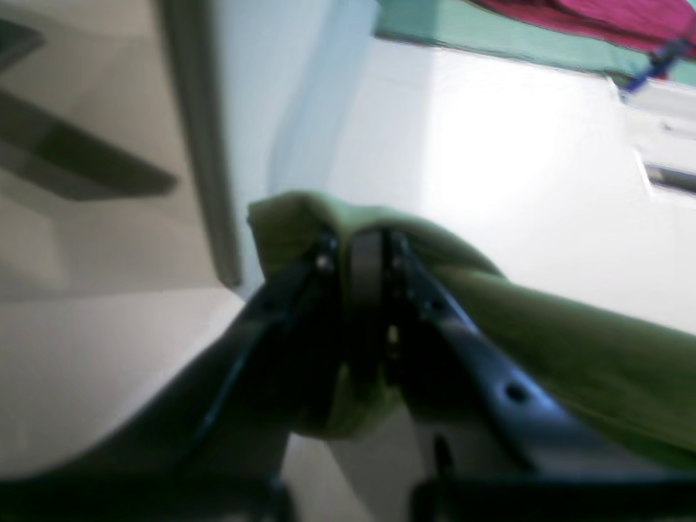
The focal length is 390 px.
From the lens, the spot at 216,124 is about 0.239 meters away.
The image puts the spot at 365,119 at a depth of 0.555 meters.
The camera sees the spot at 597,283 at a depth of 0.437 meters.
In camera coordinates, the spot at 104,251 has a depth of 0.412 meters.
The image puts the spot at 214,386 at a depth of 0.062 meters.
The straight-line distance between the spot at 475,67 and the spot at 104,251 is 0.610 meters.
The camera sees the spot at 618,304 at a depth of 0.424 meters.
